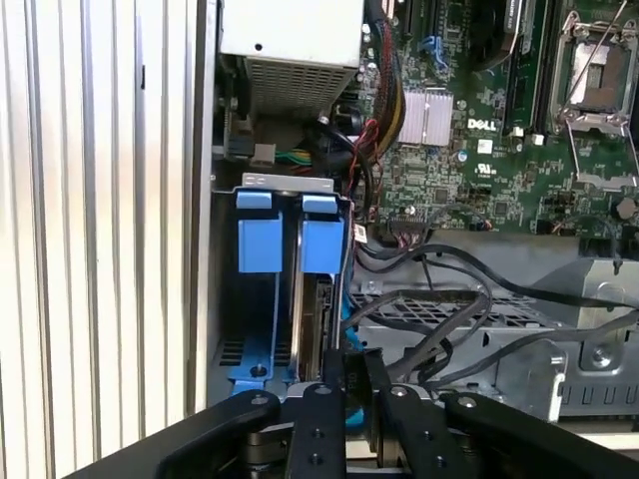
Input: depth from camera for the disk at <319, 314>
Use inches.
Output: ~8.2 inches
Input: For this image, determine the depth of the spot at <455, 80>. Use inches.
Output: ~13.0 inches
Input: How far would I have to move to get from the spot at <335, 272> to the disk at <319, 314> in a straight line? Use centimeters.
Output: ~2.5 centimeters
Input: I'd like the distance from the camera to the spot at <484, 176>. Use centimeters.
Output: ~34.8 centimeters
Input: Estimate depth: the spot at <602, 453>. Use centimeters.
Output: ~8.0 centimeters
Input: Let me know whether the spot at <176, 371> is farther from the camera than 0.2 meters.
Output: yes
